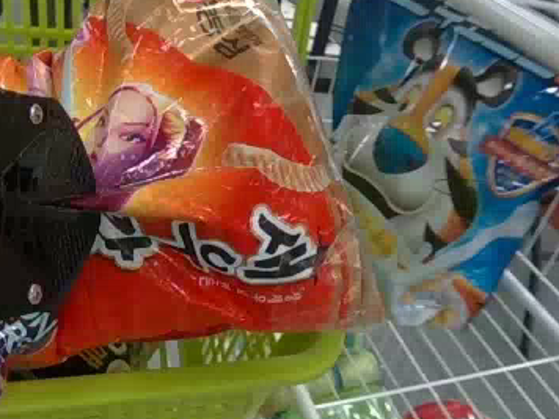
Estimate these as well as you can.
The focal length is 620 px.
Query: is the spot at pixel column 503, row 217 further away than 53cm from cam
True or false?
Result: False.
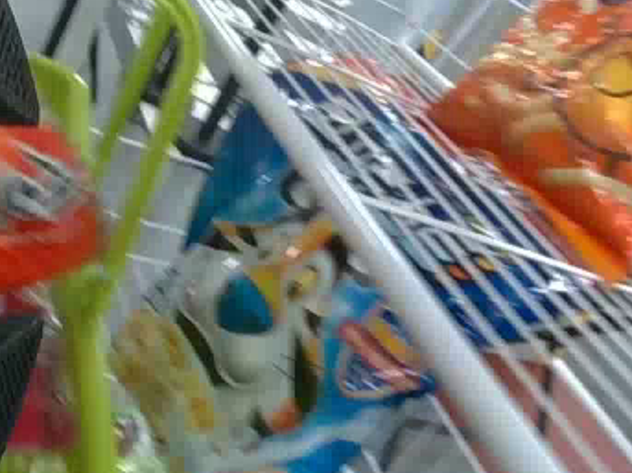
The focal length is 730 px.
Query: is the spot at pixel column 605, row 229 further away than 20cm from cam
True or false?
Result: True.
